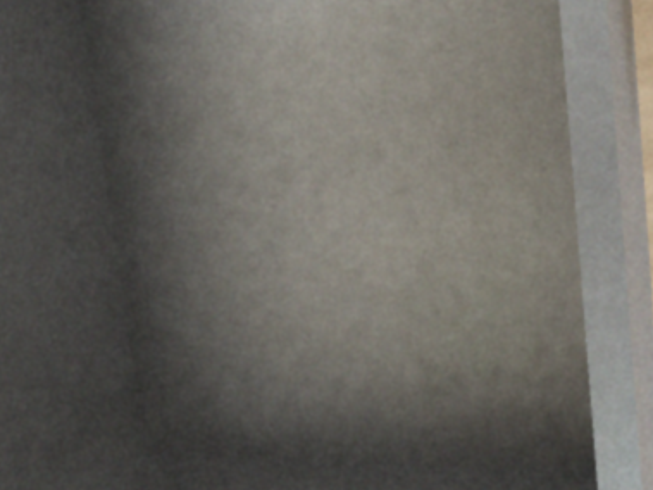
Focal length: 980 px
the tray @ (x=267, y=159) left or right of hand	Left.
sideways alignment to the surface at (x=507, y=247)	Right by 27 millimetres.
